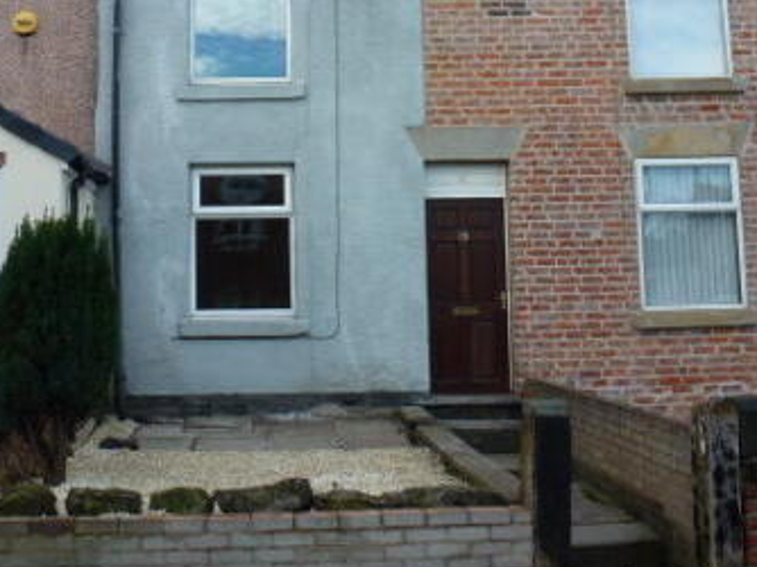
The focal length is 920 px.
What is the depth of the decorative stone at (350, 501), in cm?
490.0
